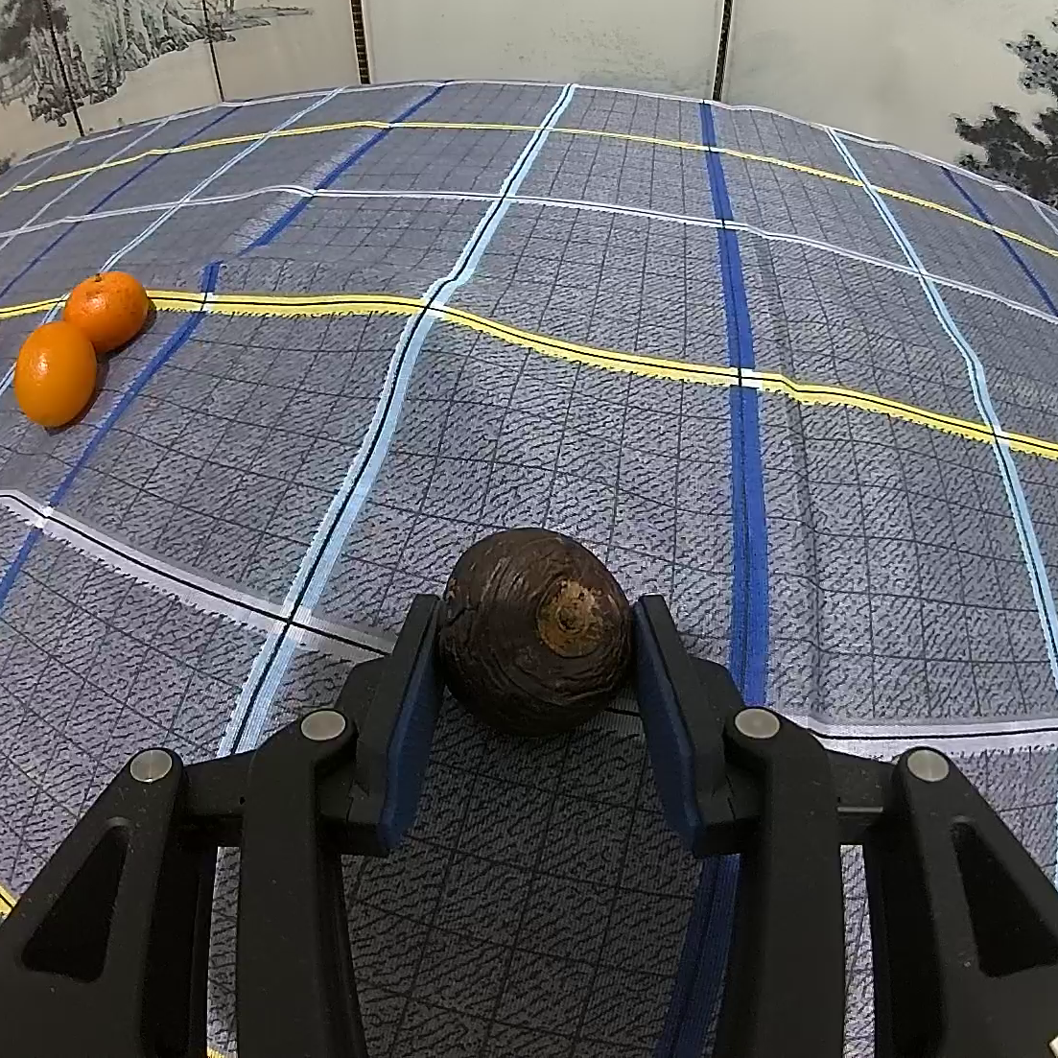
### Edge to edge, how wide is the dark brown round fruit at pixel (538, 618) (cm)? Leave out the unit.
3.5

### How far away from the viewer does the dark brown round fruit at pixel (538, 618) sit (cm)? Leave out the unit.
9.8

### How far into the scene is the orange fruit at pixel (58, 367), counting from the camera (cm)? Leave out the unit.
15.4

